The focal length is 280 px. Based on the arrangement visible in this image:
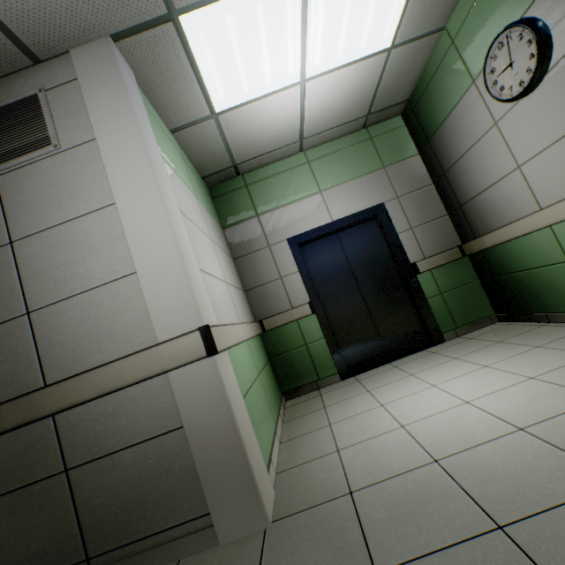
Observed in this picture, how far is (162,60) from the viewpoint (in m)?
2.27

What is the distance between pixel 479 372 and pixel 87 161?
346 cm

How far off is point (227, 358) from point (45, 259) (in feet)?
4.38

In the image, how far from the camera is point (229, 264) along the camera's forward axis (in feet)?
11.9

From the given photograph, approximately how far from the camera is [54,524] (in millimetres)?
1617

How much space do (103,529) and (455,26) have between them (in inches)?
198

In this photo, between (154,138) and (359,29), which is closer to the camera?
(154,138)

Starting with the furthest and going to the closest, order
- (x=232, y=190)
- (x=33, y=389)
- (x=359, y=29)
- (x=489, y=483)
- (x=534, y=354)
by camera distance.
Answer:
(x=232, y=190), (x=359, y=29), (x=534, y=354), (x=33, y=389), (x=489, y=483)

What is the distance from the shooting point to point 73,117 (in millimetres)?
1935

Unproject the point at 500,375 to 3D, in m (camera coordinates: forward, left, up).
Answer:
(2.27, -1.75, -0.75)

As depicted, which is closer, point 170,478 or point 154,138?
point 170,478

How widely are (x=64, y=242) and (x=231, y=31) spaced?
6.72ft

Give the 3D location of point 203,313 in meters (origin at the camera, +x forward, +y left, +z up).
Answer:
(1.75, 0.49, -0.19)

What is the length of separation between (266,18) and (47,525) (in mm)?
3748

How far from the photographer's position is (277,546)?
1382 mm

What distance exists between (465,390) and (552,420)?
2.33 feet

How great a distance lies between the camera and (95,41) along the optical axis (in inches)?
77.7

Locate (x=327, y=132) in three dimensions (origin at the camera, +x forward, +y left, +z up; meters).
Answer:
(4.03, -0.65, 2.13)

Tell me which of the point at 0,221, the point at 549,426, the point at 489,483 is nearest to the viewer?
the point at 489,483

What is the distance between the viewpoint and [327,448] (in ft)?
7.01

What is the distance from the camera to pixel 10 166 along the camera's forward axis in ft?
6.25

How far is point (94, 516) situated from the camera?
161 centimetres

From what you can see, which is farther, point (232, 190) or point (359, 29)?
point (232, 190)
